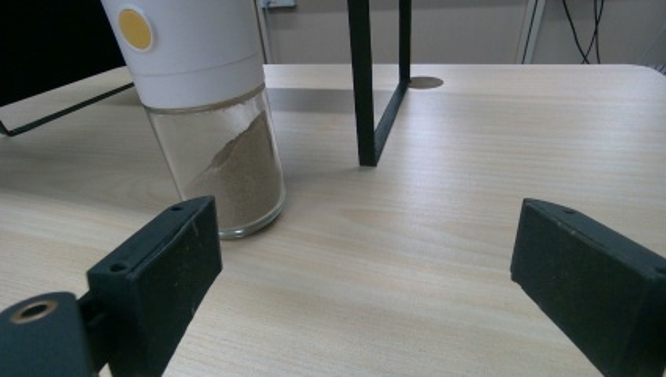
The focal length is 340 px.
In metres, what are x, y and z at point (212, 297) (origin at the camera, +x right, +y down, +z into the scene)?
(-0.074, 0.067, 0.210)

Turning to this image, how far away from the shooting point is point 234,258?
237mm

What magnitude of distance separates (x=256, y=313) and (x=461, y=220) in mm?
158

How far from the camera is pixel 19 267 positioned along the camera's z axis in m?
0.243

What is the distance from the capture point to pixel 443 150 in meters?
0.346

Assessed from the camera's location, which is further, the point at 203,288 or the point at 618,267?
the point at 203,288

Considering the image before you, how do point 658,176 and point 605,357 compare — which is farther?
point 658,176

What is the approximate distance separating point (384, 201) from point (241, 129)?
12.8cm

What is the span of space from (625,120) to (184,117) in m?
0.451

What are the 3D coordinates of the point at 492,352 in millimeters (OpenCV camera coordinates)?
(80, 82, 169)

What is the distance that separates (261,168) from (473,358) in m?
0.170

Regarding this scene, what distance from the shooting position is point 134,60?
0.189 meters

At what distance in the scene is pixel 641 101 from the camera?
0.418m

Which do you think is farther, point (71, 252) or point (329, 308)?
point (71, 252)

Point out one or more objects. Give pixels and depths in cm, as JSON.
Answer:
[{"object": "powder jar", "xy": [204, 118], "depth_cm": 20.4}]

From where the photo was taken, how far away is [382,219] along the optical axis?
26.3 centimetres

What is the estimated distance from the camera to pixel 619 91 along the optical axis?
17.66 inches

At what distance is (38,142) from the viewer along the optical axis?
43.5 cm
